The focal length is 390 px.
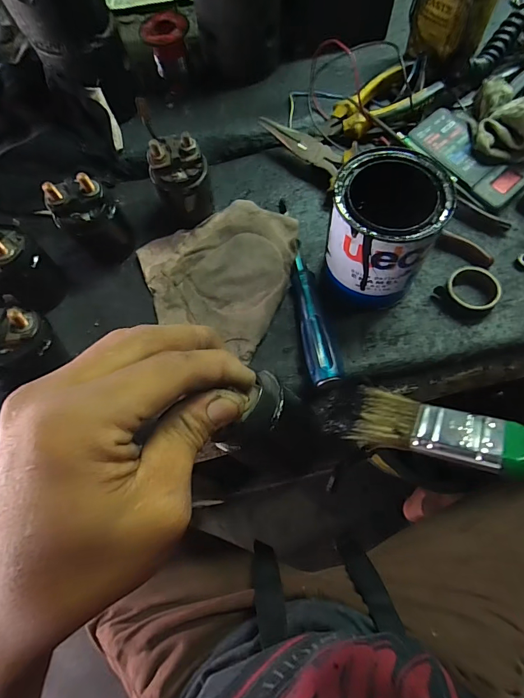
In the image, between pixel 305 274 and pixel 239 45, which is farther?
pixel 239 45

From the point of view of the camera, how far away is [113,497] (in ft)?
0.472

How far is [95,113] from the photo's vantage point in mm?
381

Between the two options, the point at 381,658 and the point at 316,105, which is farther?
the point at 316,105

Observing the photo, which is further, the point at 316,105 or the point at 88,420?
the point at 316,105

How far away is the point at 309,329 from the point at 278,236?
0.092 metres

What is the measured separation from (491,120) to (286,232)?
227 millimetres

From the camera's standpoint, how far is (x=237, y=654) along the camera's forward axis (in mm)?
422

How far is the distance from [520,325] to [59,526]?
1.161 feet

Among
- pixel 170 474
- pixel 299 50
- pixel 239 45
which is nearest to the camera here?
pixel 170 474

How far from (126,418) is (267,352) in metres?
0.201

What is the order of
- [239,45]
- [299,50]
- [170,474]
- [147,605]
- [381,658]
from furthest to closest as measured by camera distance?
[147,605]
[299,50]
[239,45]
[381,658]
[170,474]

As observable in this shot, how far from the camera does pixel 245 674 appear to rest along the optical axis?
0.371 metres

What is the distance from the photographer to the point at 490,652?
0.442 metres

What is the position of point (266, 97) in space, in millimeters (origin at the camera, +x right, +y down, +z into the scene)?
(5, -291, 424)

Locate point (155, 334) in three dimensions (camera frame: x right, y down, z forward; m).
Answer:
(-0.047, -0.007, 0.173)

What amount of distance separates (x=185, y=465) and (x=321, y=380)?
0.516 feet

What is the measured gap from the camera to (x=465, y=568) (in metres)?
0.500

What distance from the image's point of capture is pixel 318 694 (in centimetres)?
29.1

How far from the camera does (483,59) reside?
1.274 ft

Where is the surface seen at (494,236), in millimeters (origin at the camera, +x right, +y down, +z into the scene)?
(225, -110, 358)

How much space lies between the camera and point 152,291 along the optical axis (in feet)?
1.177

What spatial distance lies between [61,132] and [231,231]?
20.9 centimetres
